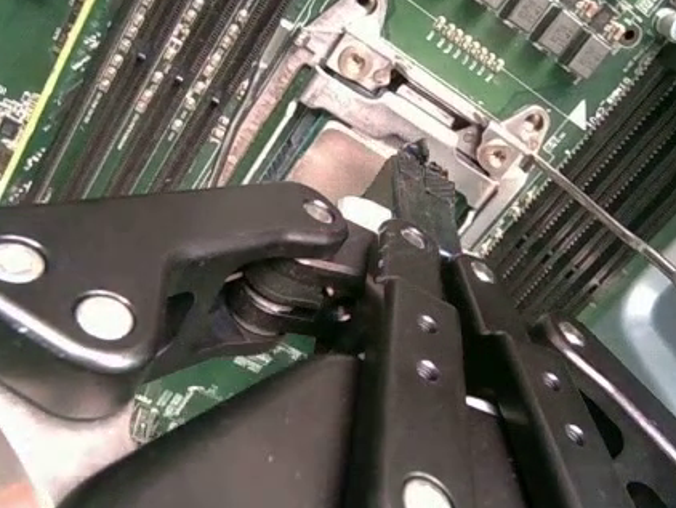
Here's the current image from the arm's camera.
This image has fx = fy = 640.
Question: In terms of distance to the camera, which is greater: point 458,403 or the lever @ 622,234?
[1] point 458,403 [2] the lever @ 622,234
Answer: 2

